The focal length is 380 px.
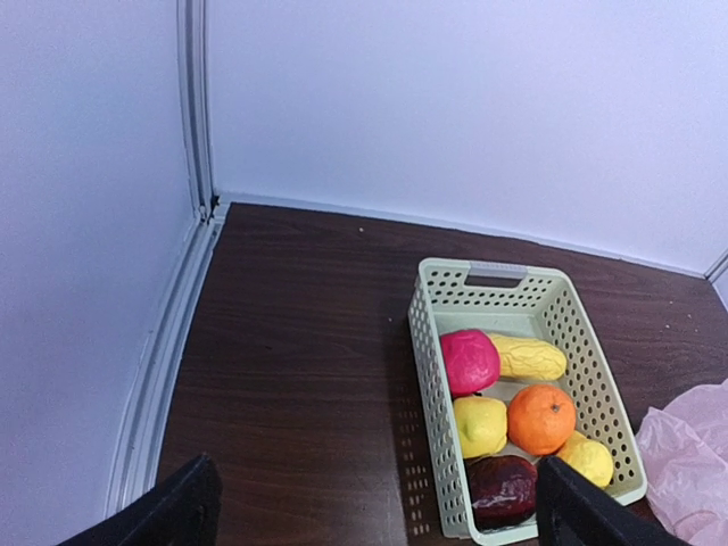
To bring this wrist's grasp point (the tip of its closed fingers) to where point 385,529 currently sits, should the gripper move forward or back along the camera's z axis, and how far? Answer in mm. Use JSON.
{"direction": "forward", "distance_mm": 209}

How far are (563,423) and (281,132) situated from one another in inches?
19.73

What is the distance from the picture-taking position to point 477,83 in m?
0.451

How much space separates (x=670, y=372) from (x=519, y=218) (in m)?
0.377

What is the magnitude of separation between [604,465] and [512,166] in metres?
0.436

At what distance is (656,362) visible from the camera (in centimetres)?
50.4

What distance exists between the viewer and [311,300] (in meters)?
0.456

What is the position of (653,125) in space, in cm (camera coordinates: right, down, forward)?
(45.8, -25.9, 47.5)

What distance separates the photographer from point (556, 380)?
0.442m

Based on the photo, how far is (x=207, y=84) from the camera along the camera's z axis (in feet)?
1.420

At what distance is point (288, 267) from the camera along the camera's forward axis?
48.4cm

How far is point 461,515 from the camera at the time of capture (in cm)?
27.1

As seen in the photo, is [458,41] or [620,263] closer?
[458,41]

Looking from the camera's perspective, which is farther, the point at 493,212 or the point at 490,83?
the point at 493,212

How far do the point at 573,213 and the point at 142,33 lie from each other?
684 mm

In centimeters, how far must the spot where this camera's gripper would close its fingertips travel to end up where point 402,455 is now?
28.7

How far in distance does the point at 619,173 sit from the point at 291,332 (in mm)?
583

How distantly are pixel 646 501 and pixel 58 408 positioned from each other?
0.629 metres

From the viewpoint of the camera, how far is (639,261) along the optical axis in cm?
68.5

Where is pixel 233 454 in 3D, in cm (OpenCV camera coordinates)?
(-13.1, 16.0, 32.0)

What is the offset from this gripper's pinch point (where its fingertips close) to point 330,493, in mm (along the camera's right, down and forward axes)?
(-41, 139, 223)

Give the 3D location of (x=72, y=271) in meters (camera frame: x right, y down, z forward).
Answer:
(-0.239, -0.010, 0.240)

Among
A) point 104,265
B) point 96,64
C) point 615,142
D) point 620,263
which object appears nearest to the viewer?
point 96,64

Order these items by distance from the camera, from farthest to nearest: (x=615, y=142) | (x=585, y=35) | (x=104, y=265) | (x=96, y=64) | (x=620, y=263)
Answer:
(x=620, y=263) > (x=615, y=142) > (x=585, y=35) > (x=104, y=265) > (x=96, y=64)

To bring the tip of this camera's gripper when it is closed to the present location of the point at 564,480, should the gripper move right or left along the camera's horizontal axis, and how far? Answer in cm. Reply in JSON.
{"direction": "right", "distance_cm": 4.5}

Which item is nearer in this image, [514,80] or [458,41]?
[458,41]

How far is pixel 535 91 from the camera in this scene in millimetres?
455
